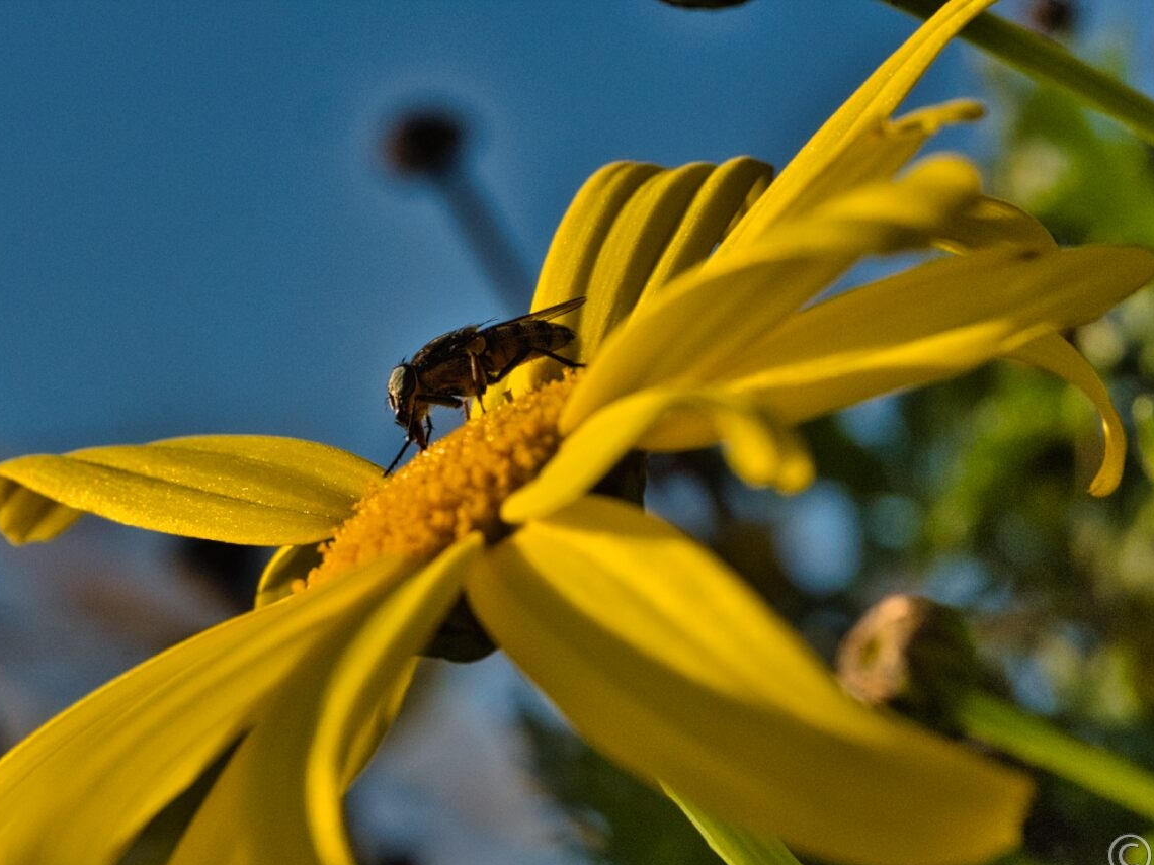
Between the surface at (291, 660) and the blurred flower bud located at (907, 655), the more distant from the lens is the blurred flower bud located at (907, 655).
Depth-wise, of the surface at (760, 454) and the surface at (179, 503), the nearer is the surface at (760, 454).
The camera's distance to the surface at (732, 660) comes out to 8 centimetres.
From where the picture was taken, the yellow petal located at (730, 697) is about 8 centimetres away.
